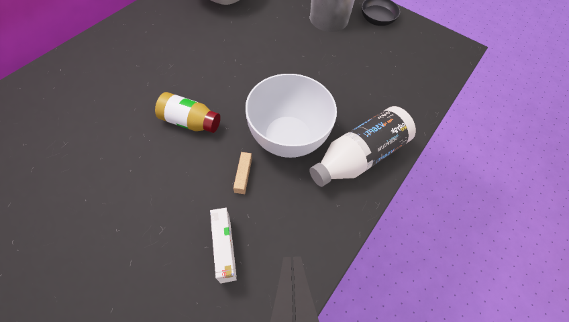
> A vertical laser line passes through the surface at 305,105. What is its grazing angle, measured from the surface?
31 degrees
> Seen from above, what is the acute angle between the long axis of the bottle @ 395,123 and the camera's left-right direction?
35 degrees
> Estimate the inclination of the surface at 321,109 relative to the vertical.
20 degrees
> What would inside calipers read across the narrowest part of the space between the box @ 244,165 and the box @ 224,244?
3.7 cm
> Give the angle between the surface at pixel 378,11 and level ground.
0 degrees
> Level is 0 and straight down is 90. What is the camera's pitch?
61 degrees
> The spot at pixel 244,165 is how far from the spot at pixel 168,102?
14.5 cm
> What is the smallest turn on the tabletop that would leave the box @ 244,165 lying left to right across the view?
83 degrees
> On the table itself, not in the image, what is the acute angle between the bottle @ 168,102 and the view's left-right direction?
20 degrees
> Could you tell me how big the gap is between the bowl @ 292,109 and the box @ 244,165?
1.8 cm
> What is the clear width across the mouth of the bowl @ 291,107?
12.0 cm
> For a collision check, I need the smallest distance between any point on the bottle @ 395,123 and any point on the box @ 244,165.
8.5 cm
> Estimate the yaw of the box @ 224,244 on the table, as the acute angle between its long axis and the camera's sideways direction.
79 degrees
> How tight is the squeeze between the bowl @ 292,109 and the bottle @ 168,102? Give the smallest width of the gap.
4.7 cm
